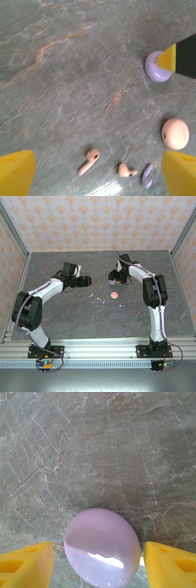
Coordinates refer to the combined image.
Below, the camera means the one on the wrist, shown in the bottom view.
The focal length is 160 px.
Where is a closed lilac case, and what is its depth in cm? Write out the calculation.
Pixel: (102, 547)
Edge pixels: (73, 518), (132, 578)
Size in the image = √((132 − 73)² + (578 − 518)²) = 84 px
Physical size ≈ 4.8 cm
Distance from the camera = focal length × physical size / size in the image = 160 × 4.8 / 84 = 9.1 cm
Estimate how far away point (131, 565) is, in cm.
8.5
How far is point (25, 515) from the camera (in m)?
0.143
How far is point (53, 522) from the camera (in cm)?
12.9
